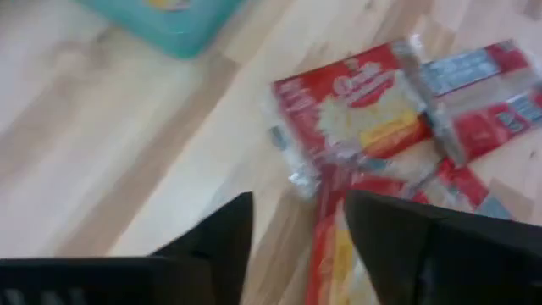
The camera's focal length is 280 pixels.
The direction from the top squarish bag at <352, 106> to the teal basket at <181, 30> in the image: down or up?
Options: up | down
up

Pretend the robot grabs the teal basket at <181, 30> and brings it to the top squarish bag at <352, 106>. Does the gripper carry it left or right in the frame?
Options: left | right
right

